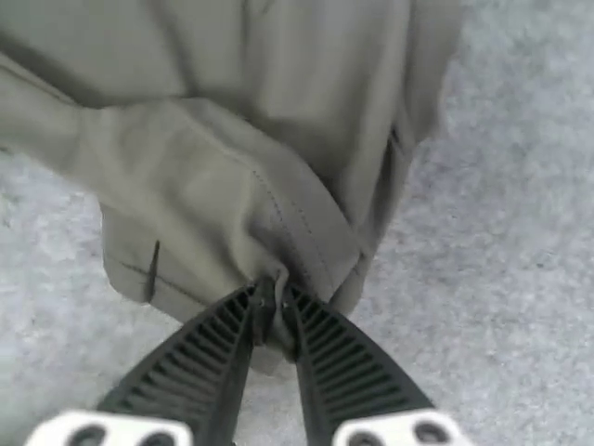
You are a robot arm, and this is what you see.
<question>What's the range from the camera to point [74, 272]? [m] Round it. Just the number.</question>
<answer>0.22</answer>
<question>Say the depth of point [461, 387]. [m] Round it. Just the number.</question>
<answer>0.25</answer>
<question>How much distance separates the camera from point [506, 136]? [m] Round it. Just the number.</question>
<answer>0.21</answer>
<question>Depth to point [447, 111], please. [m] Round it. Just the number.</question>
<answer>0.21</answer>
